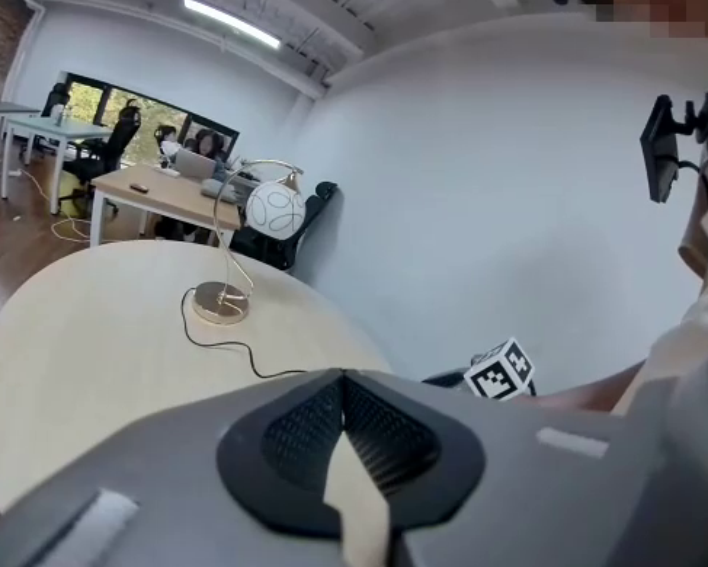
* **range to the point at x=308, y=162:** 226 cm
* **range to the point at x=237, y=322:** 51 cm
* **range to the point at x=413, y=265:** 109 cm
* **range to the point at x=359, y=422:** 10 cm
